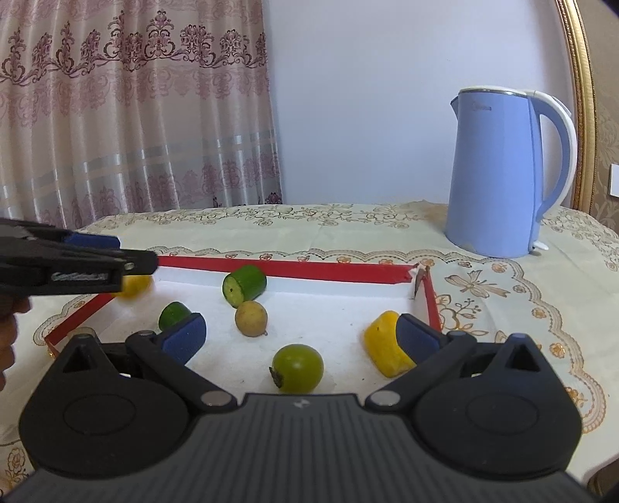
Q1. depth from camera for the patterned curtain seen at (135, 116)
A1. 85.3 centimetres or so.

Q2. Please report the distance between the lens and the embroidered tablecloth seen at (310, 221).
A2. Approximately 51.5 centimetres.

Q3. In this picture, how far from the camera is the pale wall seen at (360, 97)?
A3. 103.7 centimetres.

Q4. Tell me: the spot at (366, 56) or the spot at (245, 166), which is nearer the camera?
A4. The nearer one is the spot at (366, 56).

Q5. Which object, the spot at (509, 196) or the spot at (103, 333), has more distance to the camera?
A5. The spot at (509, 196) is the farther one.

